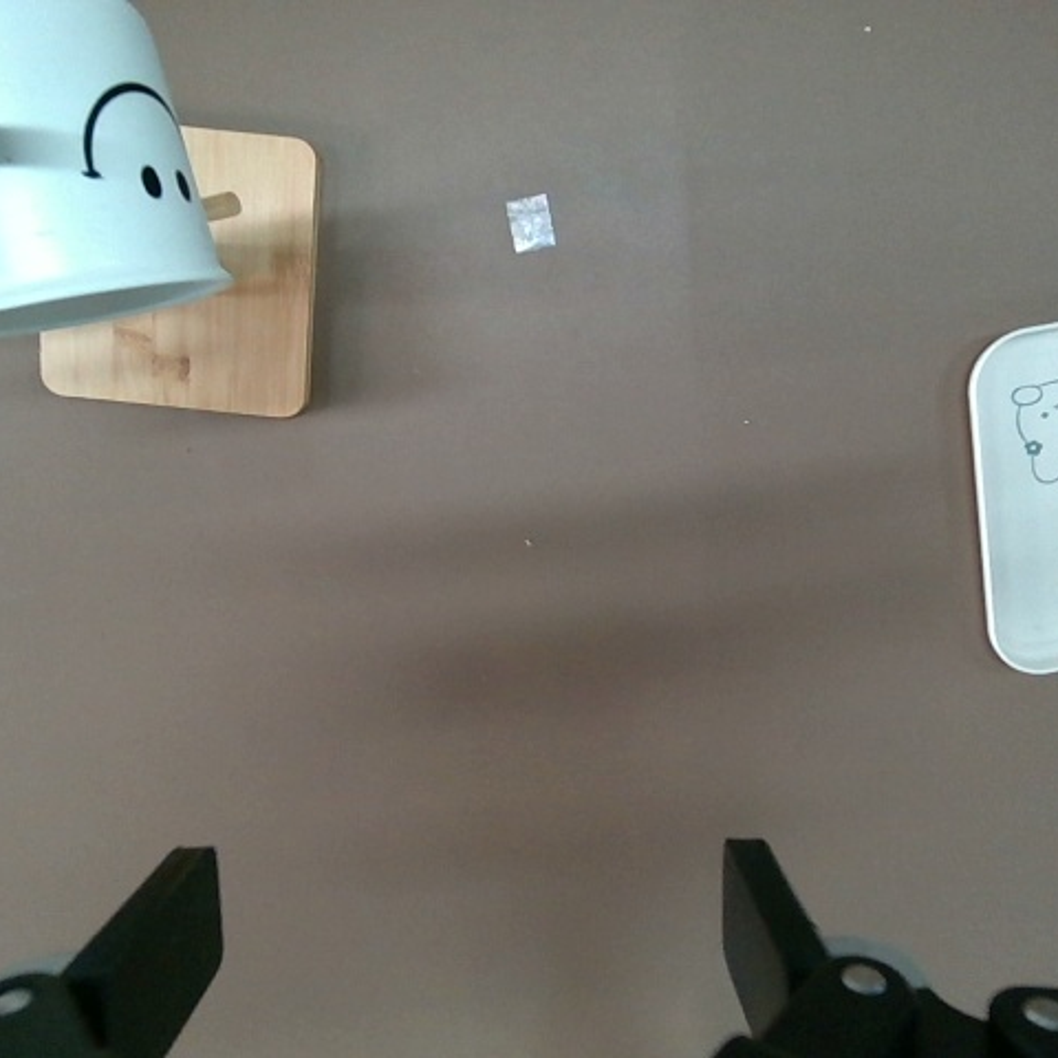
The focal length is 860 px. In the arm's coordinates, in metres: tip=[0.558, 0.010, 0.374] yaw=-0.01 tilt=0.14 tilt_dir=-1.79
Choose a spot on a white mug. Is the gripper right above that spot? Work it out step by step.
White mug: pixel (31, 186)
Spot straight below the gripper: (532, 500)
Gap right in the image ≈ -0.123 m
Gap up in the image ≈ 0.141 m
Image right, in the arm's axes = (cos(yaw), sin(yaw)) = (cos(-0.01), sin(-0.01)) = (1.000, -0.010)
Image up, in the arm's axes = (-sin(yaw), cos(yaw)) = (0.010, 1.000)
Move = gap right × image right + gap up × image up = -0.123 × (1.000, -0.010) + 0.141 × (0.010, 1.000) = (-0.122, 0.142) m
New position = tip + move = (0.558, 0.010) + (-0.122, 0.142) = (0.436, 0.152) m
Length of the move = √((-0.122)² + 0.142²) = 0.187 m
Lined up (within 0.02 m)? 0.187 ≥ 0.02, so no
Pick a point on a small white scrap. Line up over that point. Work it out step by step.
Small white scrap: pixel (532, 221)
Spot straight below the gripper: (532, 500)
Gap right in the image ≈ 0.003 m
Gap up in the image ≈ 0.165 m
Image right, in the arm's axes = (cos(yaw), sin(yaw)) = (cos(-0.01), sin(-0.01)) = (1.000, -0.010)
Image up, in the arm's axes = (-sin(yaw), cos(yaw)) = (0.010, 1.000)
Move = gap right × image right + gap up × image up = 0.003 × (1.000, -0.010) + 0.165 × (0.010, 1.000) = (0.005, 0.165) m
New position = tip + move = (0.558, 0.010) + (0.005, 0.165) = (0.563, 0.175) m
Length of the move = √(0.005² + 0.165²) = 0.165 m
Already lined up (within 0.02 m)? 0.165 ≥ 0.02, so no
